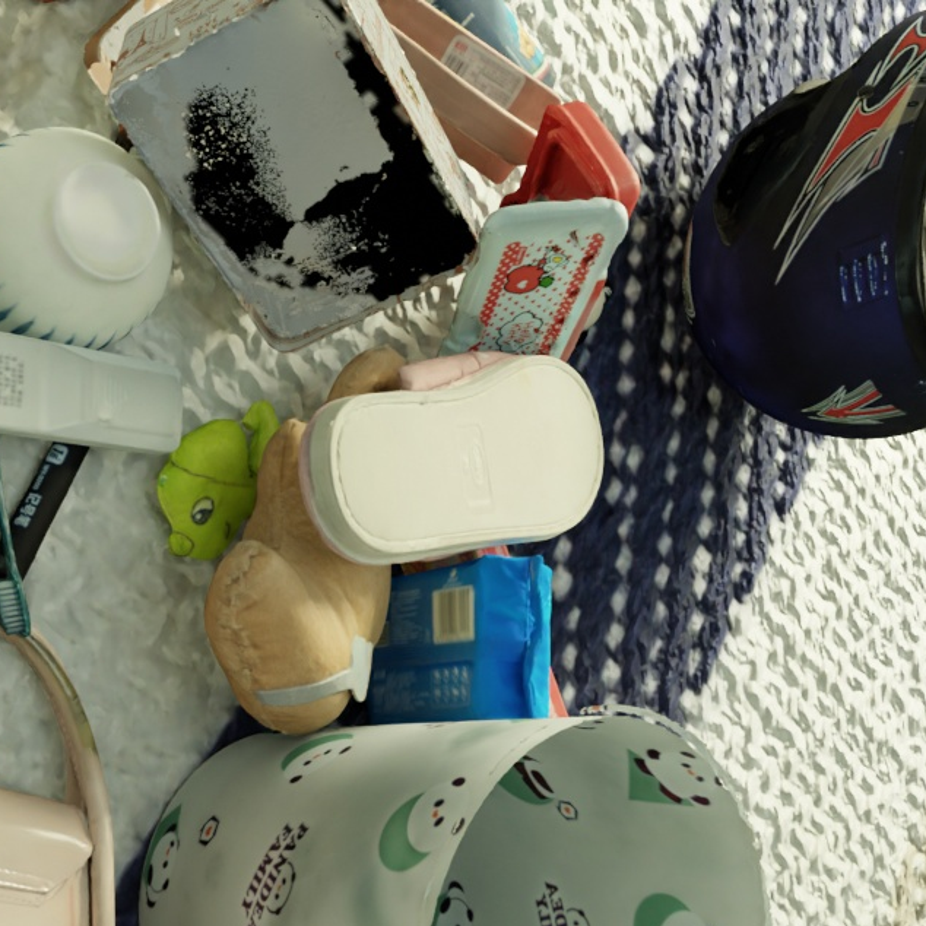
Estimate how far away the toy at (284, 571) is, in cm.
72.6
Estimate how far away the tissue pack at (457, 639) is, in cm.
75.8
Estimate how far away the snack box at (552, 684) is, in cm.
82.3
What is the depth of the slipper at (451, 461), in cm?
73.0
